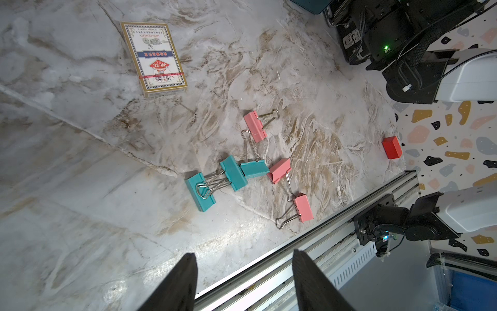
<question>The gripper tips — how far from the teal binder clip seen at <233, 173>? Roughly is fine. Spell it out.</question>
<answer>Nineteen centimetres</answer>
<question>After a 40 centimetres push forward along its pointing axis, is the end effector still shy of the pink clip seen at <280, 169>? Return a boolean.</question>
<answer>False</answer>
